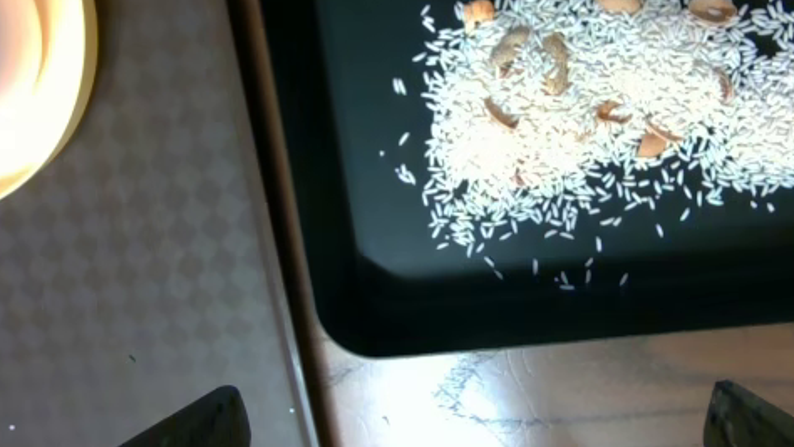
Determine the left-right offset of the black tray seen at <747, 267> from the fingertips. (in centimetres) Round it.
Right by 13 cm.
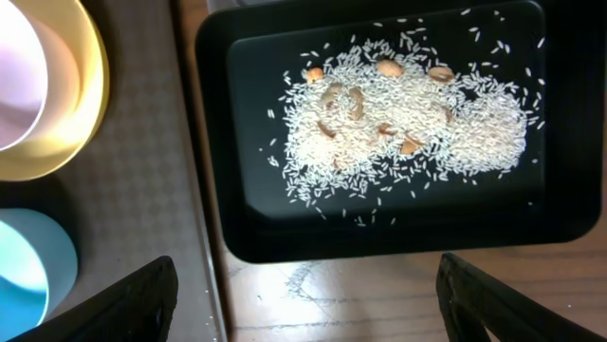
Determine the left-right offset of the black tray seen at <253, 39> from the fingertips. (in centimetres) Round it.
Left by 4 cm.
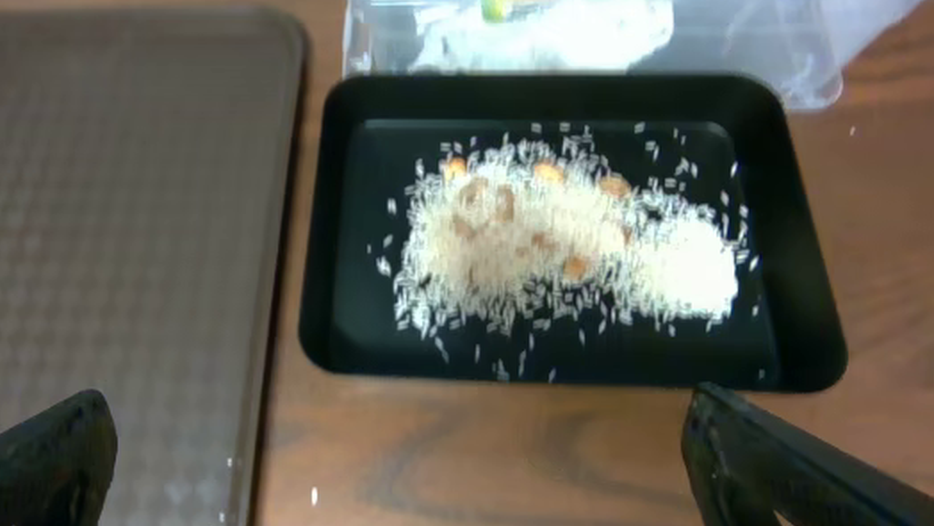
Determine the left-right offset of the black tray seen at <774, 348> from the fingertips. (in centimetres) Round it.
Right by 21 cm.
